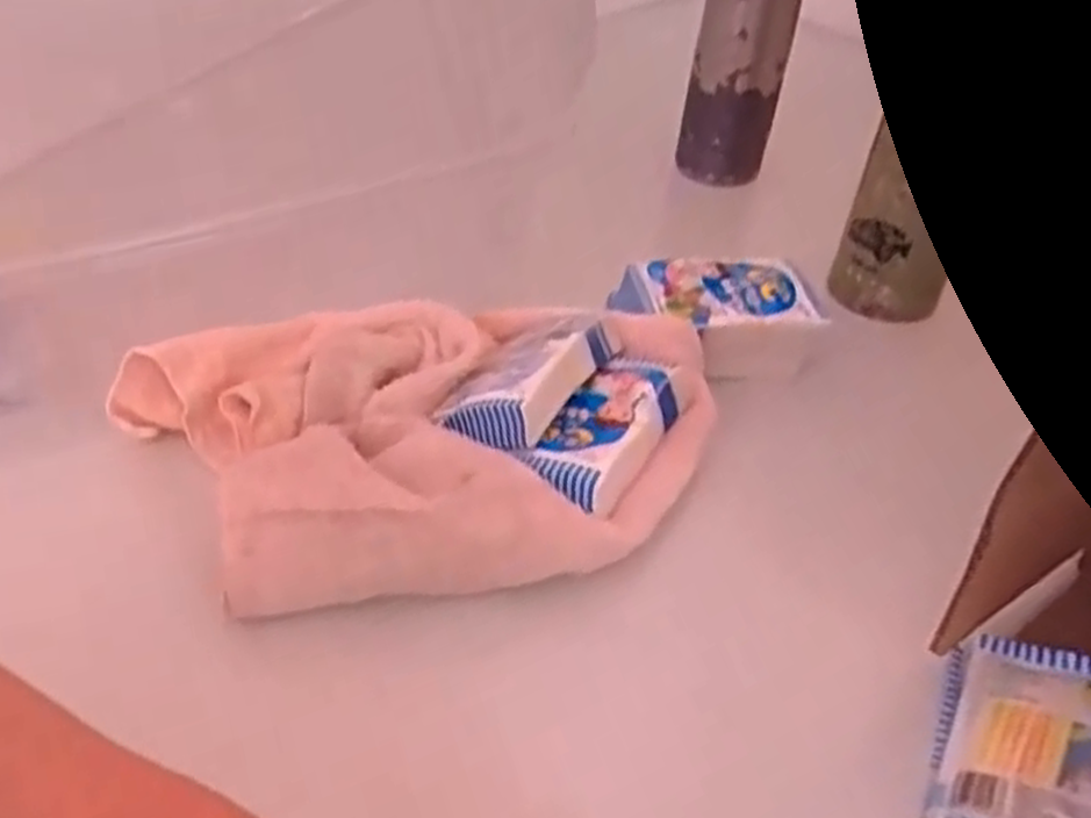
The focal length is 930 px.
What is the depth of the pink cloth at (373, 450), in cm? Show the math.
Opposite edges: (109, 420), (699, 349)
Physical size ~ 29.9 cm
Apparent size = sqrt((699 - 109)**2 + (420 - 349)**2) = 594 px
Distance from the camera = focal length * physical size / apparent size = 930 * 29.9 / 594 = 46.8 cm
